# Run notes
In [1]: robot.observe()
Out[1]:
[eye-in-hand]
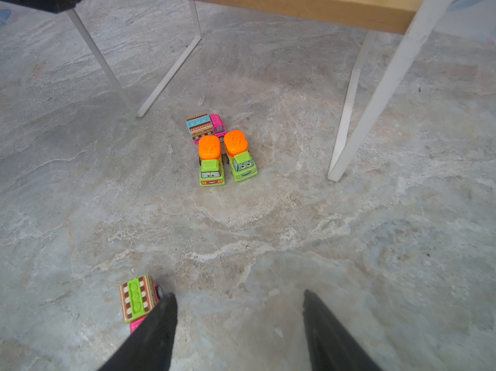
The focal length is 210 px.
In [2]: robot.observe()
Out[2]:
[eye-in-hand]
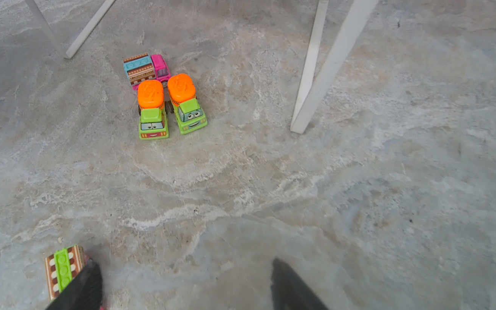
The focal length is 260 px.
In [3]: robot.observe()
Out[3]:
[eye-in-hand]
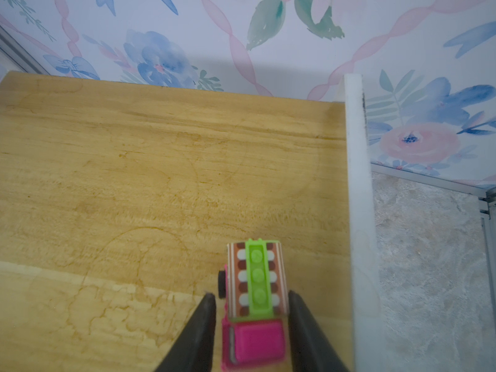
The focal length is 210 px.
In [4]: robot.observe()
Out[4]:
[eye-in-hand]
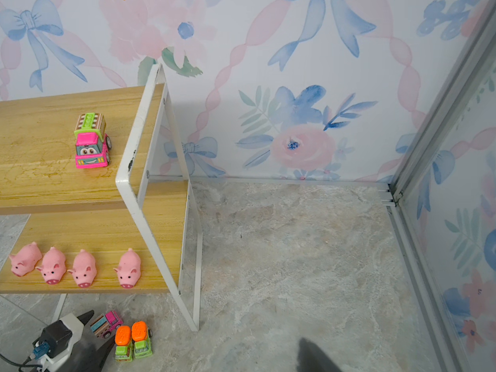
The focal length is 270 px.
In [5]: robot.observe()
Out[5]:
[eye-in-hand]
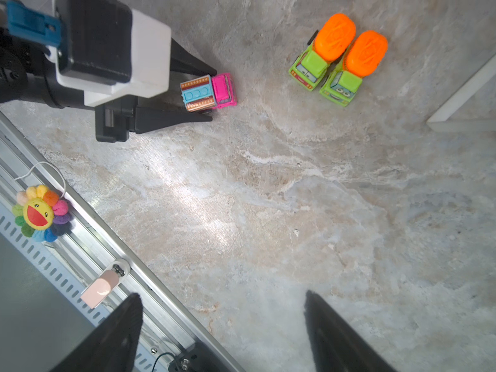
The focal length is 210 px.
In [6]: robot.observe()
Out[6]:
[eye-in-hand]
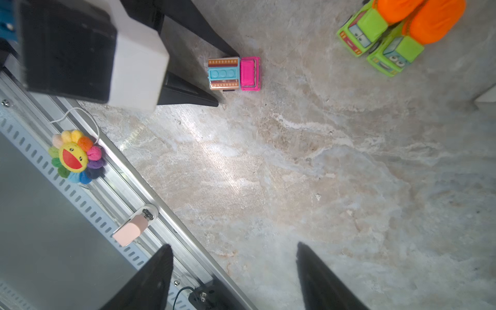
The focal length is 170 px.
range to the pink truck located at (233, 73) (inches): 6.5
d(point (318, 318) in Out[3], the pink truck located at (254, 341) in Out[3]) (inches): 1.8
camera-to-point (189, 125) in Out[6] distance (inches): 8.5
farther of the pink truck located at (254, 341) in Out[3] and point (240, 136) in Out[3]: point (240, 136) in Out[3]
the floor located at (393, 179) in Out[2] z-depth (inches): 10.9
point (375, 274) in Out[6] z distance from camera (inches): 9.4
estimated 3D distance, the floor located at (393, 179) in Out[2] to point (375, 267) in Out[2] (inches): 3.1
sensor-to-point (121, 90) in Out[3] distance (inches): 6.8
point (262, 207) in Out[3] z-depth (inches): 5.2
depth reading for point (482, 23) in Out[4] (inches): 19.6
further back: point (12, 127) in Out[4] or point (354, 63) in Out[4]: point (354, 63) in Out[4]
